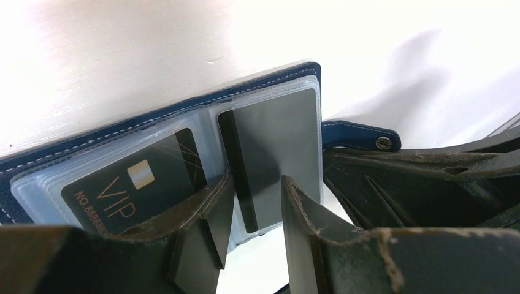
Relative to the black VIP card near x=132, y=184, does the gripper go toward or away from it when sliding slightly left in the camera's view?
Toward
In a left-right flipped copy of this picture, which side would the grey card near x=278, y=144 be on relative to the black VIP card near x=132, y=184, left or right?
Left
